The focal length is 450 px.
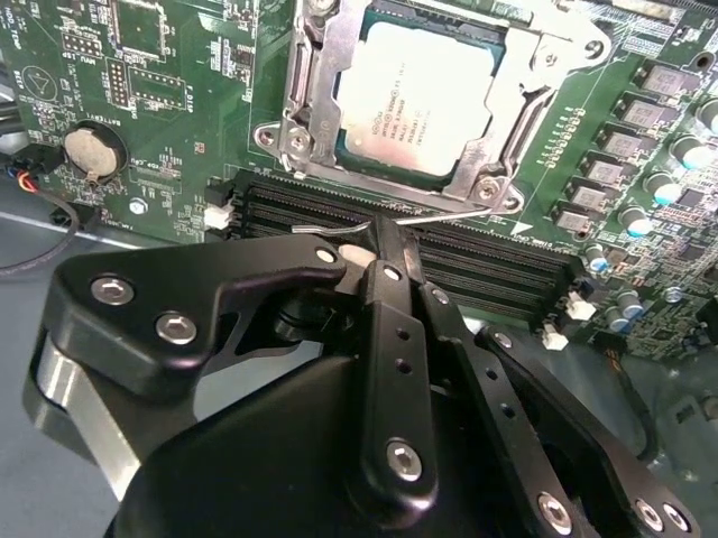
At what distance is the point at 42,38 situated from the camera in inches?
5.98

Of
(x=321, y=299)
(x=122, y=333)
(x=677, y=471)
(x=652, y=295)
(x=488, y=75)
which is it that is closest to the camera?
(x=122, y=333)

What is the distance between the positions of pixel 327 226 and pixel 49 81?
0.12 m

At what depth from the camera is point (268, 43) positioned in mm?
144

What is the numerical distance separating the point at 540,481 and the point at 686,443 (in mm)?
145

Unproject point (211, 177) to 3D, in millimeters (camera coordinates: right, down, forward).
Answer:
(-59, -36, 180)

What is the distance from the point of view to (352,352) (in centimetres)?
9.5

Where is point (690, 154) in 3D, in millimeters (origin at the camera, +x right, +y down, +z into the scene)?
(107, -36, 141)

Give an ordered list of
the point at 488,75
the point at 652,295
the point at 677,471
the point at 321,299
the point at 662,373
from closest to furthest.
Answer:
the point at 321,299
the point at 488,75
the point at 677,471
the point at 652,295
the point at 662,373

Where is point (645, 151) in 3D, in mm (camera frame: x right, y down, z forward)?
(99, -39, 151)

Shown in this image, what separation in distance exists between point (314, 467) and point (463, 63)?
12.1 centimetres

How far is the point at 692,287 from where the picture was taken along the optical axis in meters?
0.19

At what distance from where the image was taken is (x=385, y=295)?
0.353 feet

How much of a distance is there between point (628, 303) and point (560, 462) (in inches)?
4.76

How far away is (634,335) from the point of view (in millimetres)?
208

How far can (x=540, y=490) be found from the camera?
6.9 centimetres

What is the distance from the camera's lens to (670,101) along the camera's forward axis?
139mm

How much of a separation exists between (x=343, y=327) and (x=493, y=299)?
0.362ft

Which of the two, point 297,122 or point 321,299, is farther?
point 297,122

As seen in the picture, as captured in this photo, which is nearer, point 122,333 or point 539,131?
point 122,333

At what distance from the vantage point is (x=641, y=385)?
20.4 cm

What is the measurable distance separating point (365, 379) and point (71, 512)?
0.10m

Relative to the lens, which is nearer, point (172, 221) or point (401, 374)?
point (401, 374)
